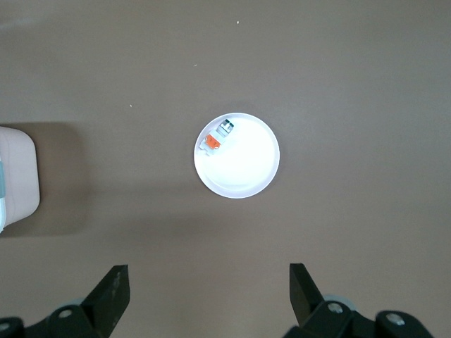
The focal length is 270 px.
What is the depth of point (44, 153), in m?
0.607
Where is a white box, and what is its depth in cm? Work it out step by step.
Position in the image: (19, 183)
Opposite edges: (19, 131), (19, 220)
Size in pixels = 220 - 131 = 89 px
Real size: about 18.3 cm
Distance = focal length * real size / size in pixels = 270 * 18.3 / 89 = 55.5 cm
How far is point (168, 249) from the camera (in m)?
0.621
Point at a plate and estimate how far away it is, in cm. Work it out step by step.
Position in the image: (242, 168)
Opposite edges: (194, 155), (279, 155)
Size in pixels = 279 - 194 = 85 px
Real size: about 18.5 cm
Distance = focal length * real size / size in pixels = 270 * 18.5 / 85 = 58.8 cm
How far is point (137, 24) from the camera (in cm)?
58.5
